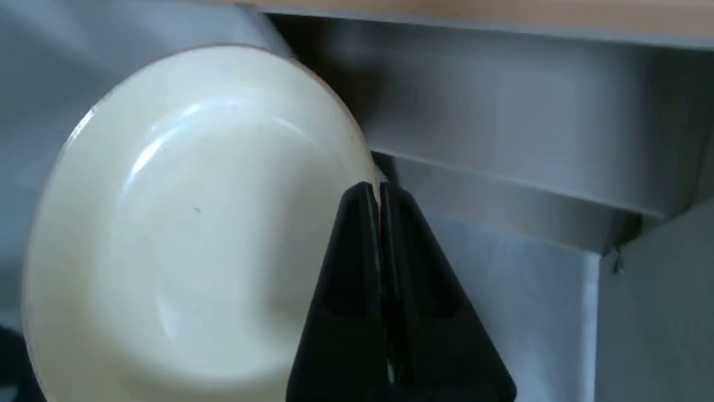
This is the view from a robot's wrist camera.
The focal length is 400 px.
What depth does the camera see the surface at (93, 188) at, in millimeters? It's about 161 mm away.
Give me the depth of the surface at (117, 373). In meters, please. 0.144 m, roughly.
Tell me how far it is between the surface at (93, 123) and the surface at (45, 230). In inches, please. Around 1.8 in.
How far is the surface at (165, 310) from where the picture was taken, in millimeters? It's 155 mm away.
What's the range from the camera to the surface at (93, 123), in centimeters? It's roughly 15.9 cm from the lens.
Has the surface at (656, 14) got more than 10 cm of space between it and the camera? yes
